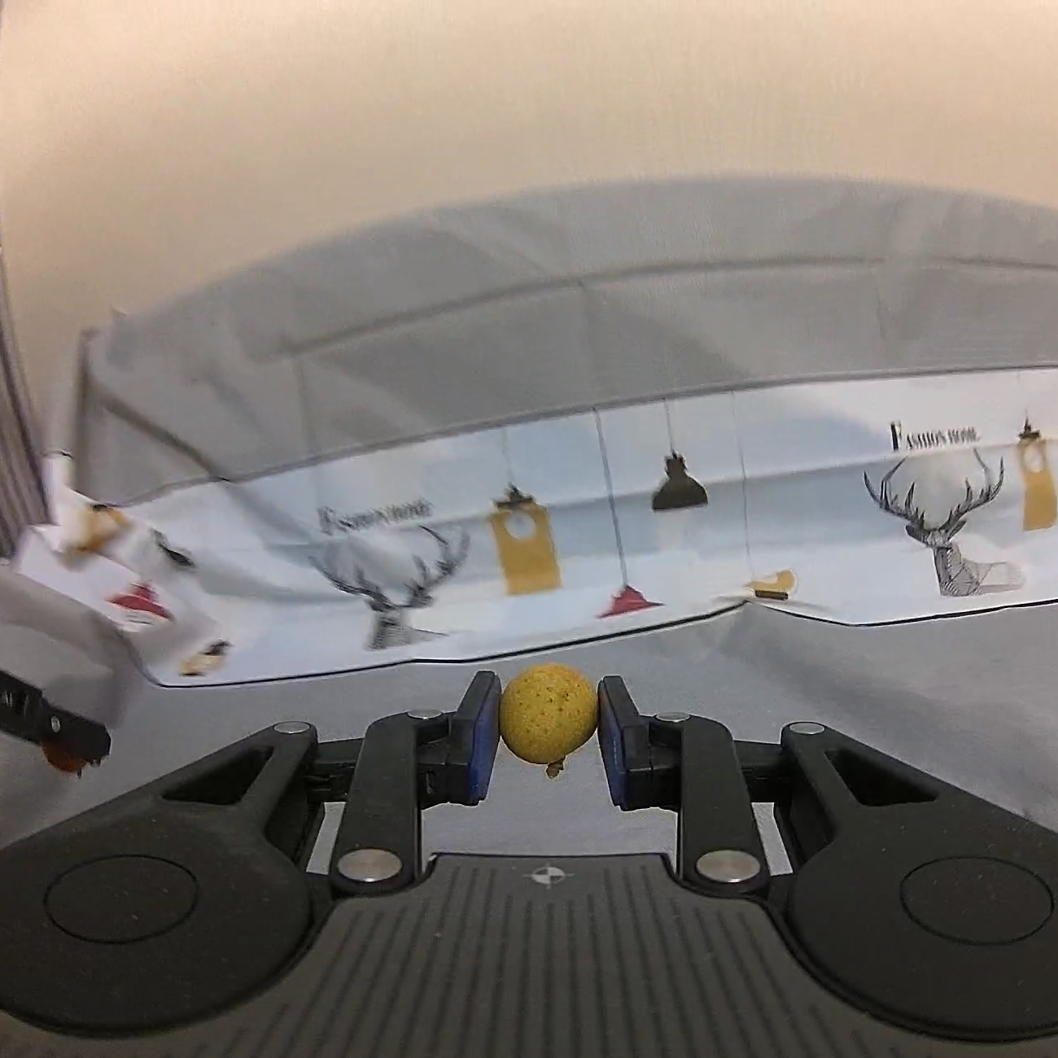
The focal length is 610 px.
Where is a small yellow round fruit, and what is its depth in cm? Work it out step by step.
Location: (548, 703)
Opposite edges: (510, 681), (582, 744)
Size in pixels = √((582 − 510)² + (744 − 681)²) = 96 px
Real size ≈ 2.1 cm
Depth = focal length × real size ÷ size in pixels = 610 × 2.1 ÷ 96 = 13.3 cm
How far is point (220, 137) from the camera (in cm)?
63.8
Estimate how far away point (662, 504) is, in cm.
61.0
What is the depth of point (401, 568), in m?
0.653
